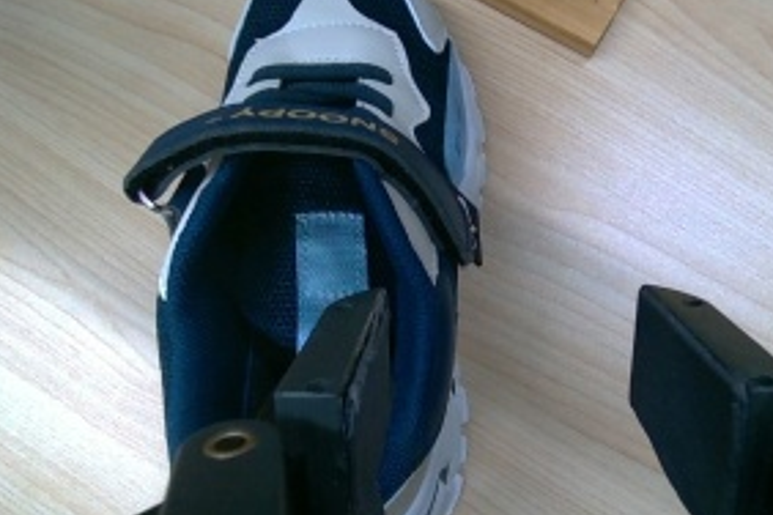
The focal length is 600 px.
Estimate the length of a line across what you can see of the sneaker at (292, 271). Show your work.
Actual size ≈ 7.0 cm
Endpoints: (163, 271), (456, 271)
Size in the image = 456 - 163 = 293 px
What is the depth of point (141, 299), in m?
0.227
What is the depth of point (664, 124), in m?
0.240
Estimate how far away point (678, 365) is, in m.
0.089
